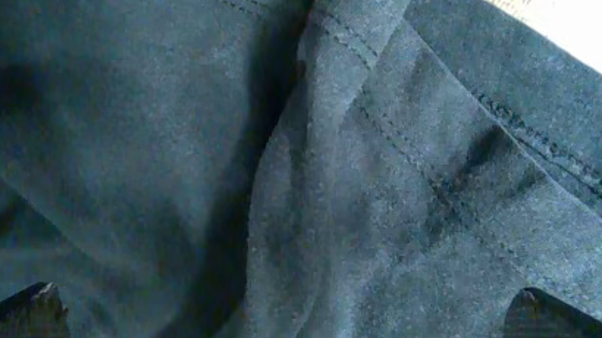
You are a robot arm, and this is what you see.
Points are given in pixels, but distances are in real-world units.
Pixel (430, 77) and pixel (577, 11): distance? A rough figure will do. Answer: Approximately 4 centimeters.
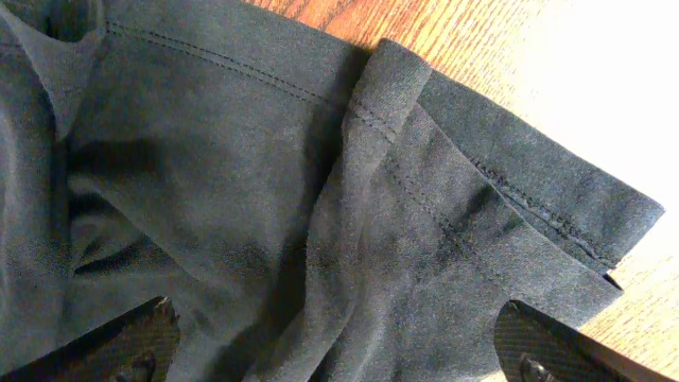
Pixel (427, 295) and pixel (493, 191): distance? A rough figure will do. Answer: Approximately 5 centimeters.
